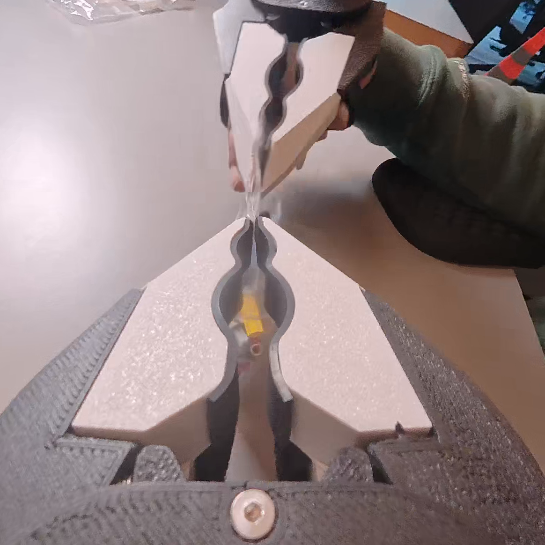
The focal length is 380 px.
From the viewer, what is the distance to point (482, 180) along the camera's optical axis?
0.331m

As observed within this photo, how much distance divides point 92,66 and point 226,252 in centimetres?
33.6

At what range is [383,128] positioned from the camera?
0.322 metres

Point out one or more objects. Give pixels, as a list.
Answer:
- bag (250, 318)

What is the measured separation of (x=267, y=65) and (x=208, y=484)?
0.635 ft

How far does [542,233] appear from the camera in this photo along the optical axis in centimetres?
35.3

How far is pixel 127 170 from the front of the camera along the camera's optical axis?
27.0 centimetres

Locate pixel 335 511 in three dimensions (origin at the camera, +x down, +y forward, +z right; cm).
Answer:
(3.1, 5.3, 0.8)

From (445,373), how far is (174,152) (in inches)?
10.90

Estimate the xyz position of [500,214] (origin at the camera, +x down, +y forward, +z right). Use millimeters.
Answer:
(-55, 348, 204)

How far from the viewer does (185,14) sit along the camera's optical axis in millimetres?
479

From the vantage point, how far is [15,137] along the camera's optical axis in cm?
25.4

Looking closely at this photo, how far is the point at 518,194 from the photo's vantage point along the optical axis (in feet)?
1.087

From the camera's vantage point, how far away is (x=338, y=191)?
34.0cm
